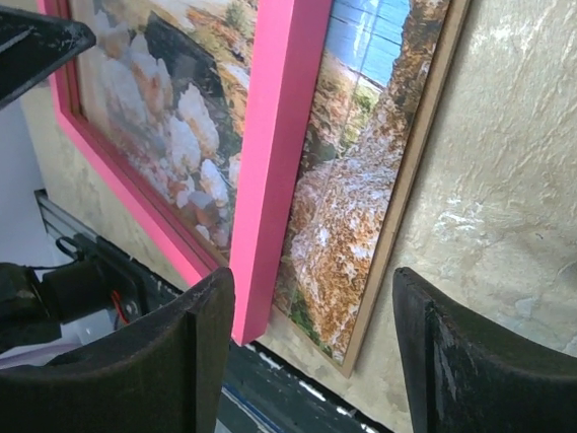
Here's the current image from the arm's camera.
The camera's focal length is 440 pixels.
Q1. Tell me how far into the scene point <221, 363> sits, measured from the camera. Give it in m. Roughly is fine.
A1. The photo places point <221, 363> at a depth of 0.13 meters.

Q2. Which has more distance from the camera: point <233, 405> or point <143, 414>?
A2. Given point <143, 414> and point <233, 405>, the farther one from the lens is point <233, 405>.

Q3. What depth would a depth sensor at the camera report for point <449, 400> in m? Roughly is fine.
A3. From the look of it, point <449, 400> is 0.09 meters from the camera.

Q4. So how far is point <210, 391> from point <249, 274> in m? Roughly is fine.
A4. The segment joining point <210, 391> and point <249, 274> has a length of 0.13 meters.

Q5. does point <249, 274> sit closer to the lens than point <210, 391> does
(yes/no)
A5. no

